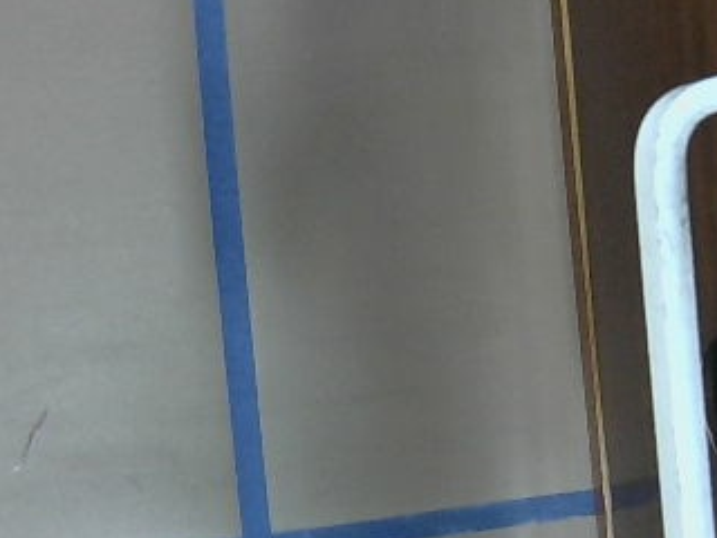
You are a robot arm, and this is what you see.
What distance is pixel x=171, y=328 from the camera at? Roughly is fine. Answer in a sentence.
The depth is 37cm.
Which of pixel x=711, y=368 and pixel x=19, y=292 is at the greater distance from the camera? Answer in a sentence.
It's pixel x=19, y=292.
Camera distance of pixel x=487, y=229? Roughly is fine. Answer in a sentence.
The depth is 38cm.
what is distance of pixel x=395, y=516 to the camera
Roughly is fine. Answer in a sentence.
It's roughly 38cm from the lens.
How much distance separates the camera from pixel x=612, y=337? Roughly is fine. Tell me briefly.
About 36cm.
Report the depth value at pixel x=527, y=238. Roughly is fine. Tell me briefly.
Roughly 38cm from the viewpoint.
